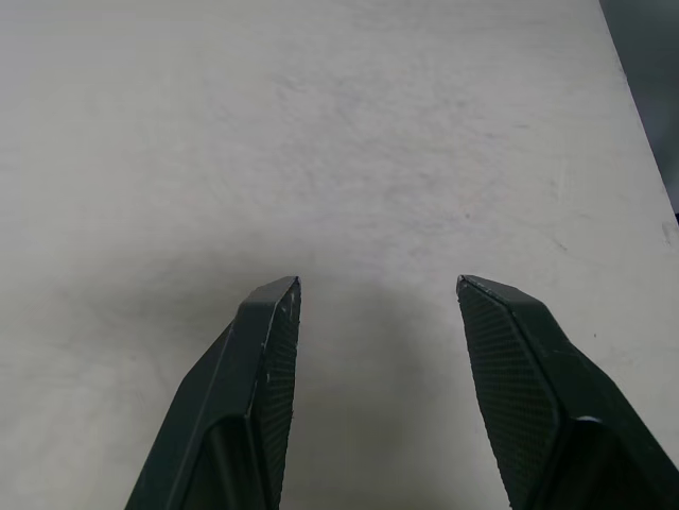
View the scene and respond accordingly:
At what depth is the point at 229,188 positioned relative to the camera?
0.168 m

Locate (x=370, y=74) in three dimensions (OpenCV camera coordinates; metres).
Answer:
(0.016, -0.095, 0.219)

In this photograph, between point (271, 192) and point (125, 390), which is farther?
point (271, 192)

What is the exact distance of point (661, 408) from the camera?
0.382 ft

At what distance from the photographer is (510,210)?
162 mm

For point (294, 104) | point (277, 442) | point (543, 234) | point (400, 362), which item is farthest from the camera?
point (294, 104)

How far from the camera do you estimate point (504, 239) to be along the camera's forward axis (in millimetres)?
154

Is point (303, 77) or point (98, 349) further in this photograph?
point (303, 77)

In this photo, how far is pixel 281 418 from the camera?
75mm

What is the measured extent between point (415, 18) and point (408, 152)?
0.414ft

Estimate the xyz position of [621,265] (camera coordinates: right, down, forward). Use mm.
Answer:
(100, 3, 147)

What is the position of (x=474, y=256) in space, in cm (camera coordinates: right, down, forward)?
(4.8, 0.0, 14.8)

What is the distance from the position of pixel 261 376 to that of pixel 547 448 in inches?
1.75

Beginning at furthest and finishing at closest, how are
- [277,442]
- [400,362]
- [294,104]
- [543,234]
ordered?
[294,104] → [543,234] → [400,362] → [277,442]

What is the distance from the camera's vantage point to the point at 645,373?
0.404ft

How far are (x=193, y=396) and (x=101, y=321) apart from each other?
0.086m

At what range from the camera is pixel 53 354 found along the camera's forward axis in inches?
4.90

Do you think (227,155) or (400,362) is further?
(227,155)

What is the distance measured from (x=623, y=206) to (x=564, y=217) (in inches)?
1.03

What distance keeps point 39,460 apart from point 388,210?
0.431ft

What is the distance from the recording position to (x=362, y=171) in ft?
0.572

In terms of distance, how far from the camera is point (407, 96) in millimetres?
206

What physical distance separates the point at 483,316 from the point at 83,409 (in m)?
0.109
